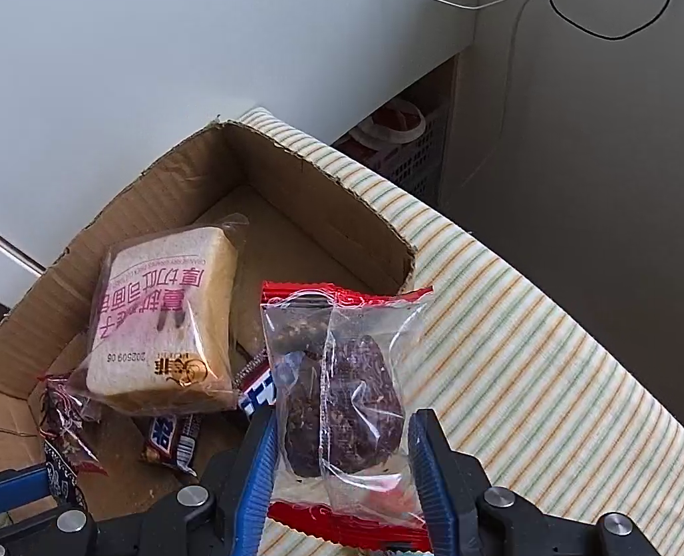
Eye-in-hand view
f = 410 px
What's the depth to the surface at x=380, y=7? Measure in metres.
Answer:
It's 0.363 metres away.
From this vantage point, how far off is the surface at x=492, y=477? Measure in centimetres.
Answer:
Approximately 19.1 centimetres.
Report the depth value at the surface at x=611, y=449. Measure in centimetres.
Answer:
Roughly 18.5 centimetres.
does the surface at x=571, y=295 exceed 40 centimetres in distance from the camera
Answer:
Yes.
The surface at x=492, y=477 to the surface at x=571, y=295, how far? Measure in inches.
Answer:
That's roughly 26.7 inches.
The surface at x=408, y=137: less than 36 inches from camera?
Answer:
Yes.
